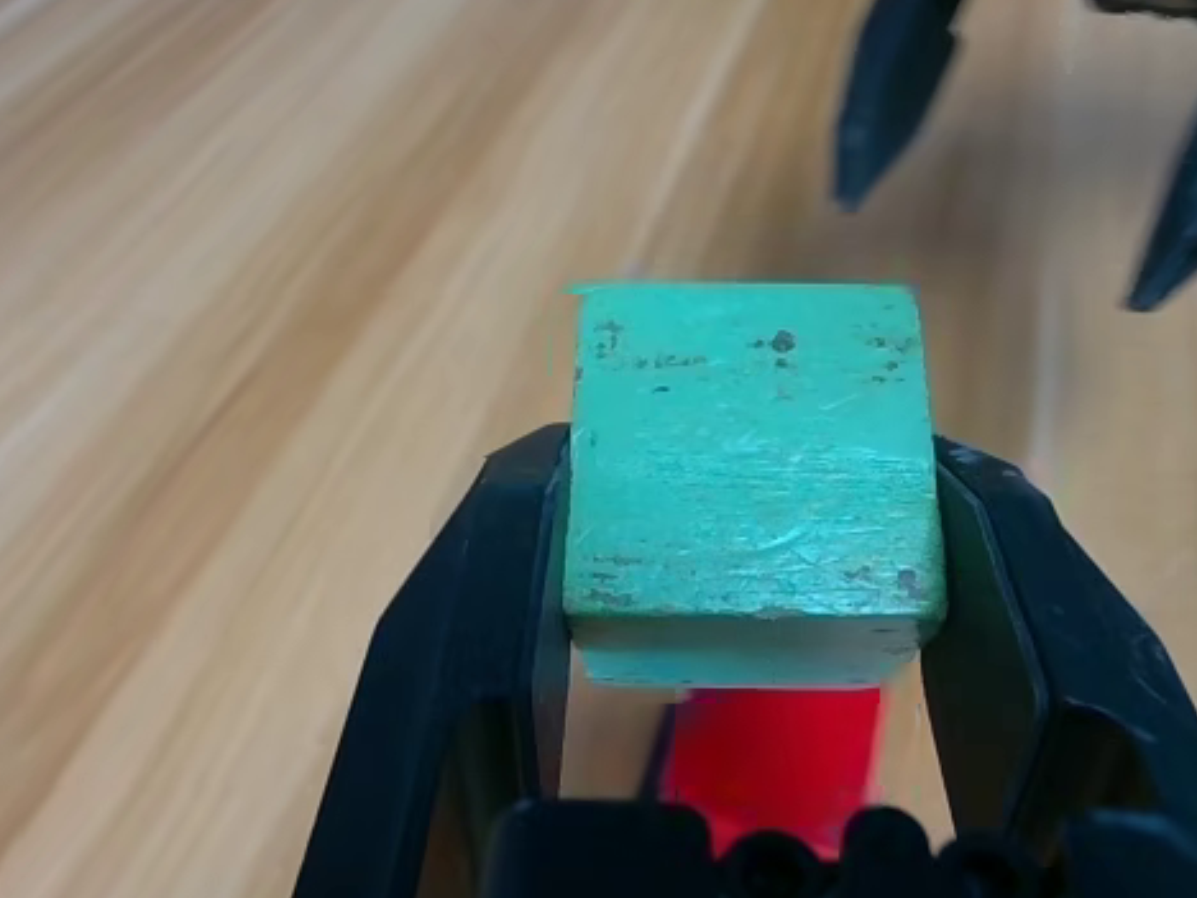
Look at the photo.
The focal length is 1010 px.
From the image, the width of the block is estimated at 3.8 cm.
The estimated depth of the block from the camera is 10.6 cm.
